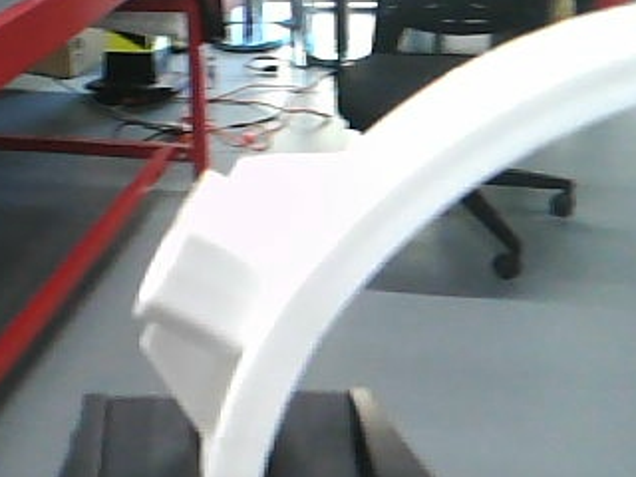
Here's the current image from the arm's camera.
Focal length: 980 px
Q: At what distance from the camera does pixel (16, 30) appear? (Unit: feet) Tell me briefly.
A: I'd estimate 5.1 ft.
Q: Depth comparison between pixel (352, 193) and pixel (422, 376): which is farther? Tell me briefly.
A: Pixel (422, 376) is further.
Q: Is pixel (158, 328) less than 0.1 ft away from where the picture was taken?
A: no
Q: Find the depth of pixel (434, 171). (Unit: feet) Tell me briefly.
A: The camera is 0.3 ft from pixel (434, 171).
Q: In terms of distance from the camera, does pixel (493, 424) exceed pixel (120, 330)?
A: no
